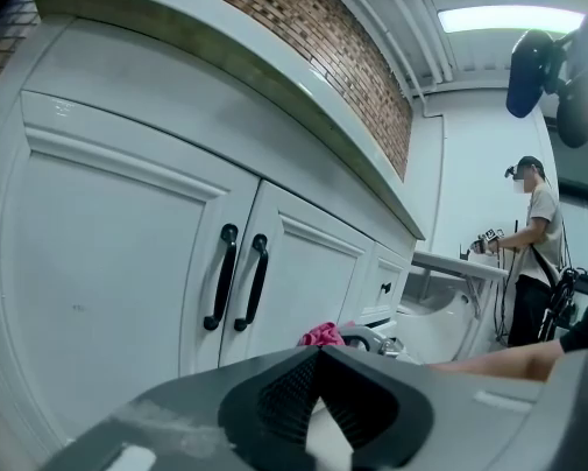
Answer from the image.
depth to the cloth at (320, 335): 0.27 metres
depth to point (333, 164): 0.27 metres
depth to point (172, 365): 0.16 metres
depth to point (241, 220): 0.20 metres
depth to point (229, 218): 0.19 metres
